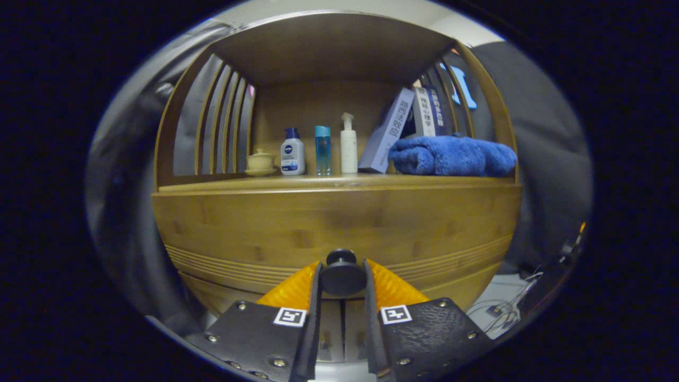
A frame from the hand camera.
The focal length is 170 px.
- the spot at (x=273, y=96) depth (centimeters): 45.2
- more distant of the spot at (x=327, y=279) / the spot at (x=428, y=86): spot at (x=428, y=86)
- distance from camera to the spot at (x=425, y=148) (centimeters): 18.7
- depth to the spot at (x=441, y=243) (centimeters): 16.8
- the spot at (x=422, y=309) depth (centimeters): 6.2
- the spot at (x=441, y=243) / the spot at (x=265, y=309) distance (centimeters): 18.3
- the spot at (x=265, y=309) z-depth (centimeters): 6.4
